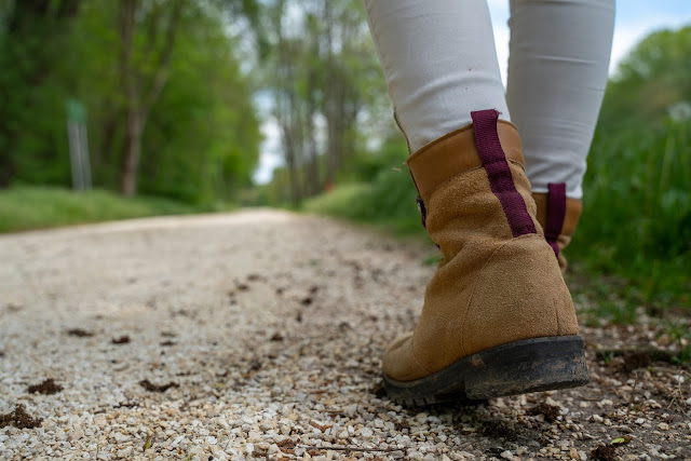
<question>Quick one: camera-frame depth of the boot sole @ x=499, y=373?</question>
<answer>454 millimetres.</answer>
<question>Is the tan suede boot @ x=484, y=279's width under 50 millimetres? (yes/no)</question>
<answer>No.</answer>
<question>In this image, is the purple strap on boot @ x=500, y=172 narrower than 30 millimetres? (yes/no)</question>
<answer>Yes.</answer>
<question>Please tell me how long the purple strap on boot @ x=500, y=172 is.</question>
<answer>89 millimetres.</answer>
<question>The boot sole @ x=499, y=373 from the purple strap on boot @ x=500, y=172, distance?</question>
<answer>135 millimetres.</answer>
